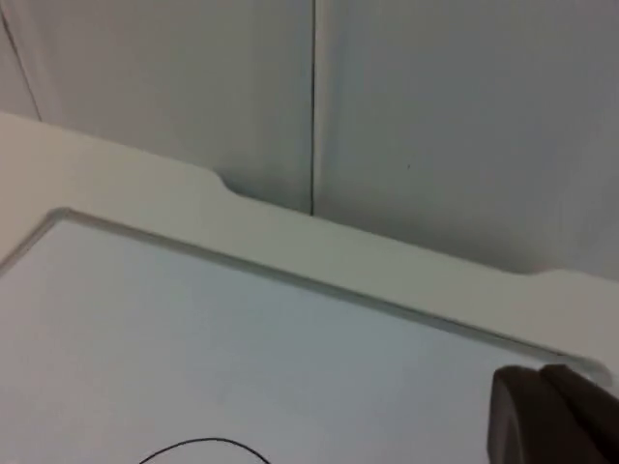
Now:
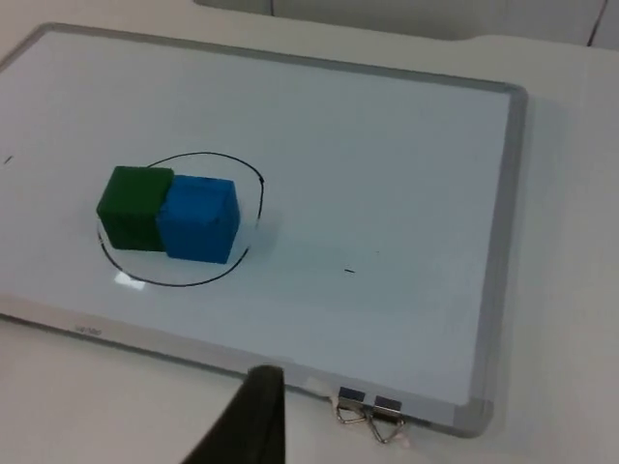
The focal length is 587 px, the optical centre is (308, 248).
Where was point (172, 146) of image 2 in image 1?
[181, 418]
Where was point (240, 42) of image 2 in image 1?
[273, 256]
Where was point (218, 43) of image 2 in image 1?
[247, 259]
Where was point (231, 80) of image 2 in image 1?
[259, 317]
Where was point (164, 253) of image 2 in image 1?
out of view
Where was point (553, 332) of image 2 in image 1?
out of view
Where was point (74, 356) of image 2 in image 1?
out of view
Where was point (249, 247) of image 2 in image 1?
out of view
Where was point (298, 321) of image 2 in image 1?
out of view
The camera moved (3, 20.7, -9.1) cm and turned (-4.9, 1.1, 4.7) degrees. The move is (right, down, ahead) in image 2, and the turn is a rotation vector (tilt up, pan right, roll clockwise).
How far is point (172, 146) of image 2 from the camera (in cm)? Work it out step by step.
In image 1: (181, 418)
Lens distortion: small
Corrected for the turn = (181, 418) rotated by (4.9, -1.1, -4.7) degrees = (184, 375)
Shift in y = 375 − 146 = 229 px
Pixels from centre = 375 − 248 = 127 px
Depth = (focal length × move down − pixels from centre × move ahead) ÷ shift = (587 × 20.7 − 127 × (-9.1)) ÷ 229 = (12150.9 − (-1155.7)) ÷ 229 = 13306.6 ÷ 229 = 58.1 cm
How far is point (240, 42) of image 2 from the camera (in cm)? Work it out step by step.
In image 1: (273, 256)
Lens distortion: small
Corrected for the turn = (273, 256) rotated by (4.9, -1.1, -4.7) degrees = (260, 209)
Shift in y = 209 − 42 = 167 px
Pixels from centre = 209 − 248 = -39 px
Depth = (focal length × move down − pixels from centre × move ahead) ÷ shift = (587 × 20.7 − (-39) × (-9.1)) ÷ 167 = (12150.9 − 354.9) ÷ 167 = 11796 ÷ 167 = 70.6 cm
